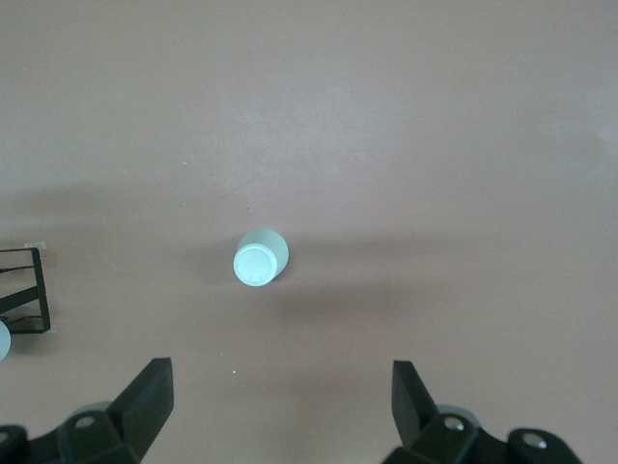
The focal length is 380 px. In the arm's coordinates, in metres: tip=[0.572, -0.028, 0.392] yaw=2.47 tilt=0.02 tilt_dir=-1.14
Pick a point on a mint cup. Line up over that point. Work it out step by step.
Mint cup: pixel (263, 253)
Going straight down, the gripper lands at: (306, 245)
Offset right in the image ≈ -0.052 m
Offset up in the image ≈ 0.002 m
Image right, in the arm's axes = (cos(yaw), sin(yaw)) = (cos(2.47), sin(2.47)) = (-0.783, 0.622)
Image up, in the arm's axes = (-sin(yaw), cos(yaw)) = (-0.622, -0.783)
Move = offset right · image right + offset up · image up = -0.052 · (-0.783, 0.622) + 0.002 · (-0.622, -0.783) = (0.039, -0.034) m
New position = tip + move = (0.572, -0.028) + (0.039, -0.034) = (0.611, -0.062) m
Distance to move = √(0.039² + (-0.034)²) = 0.052 m
Already lined up (within 0.02 m)? 0.052 ≥ 0.02, so no
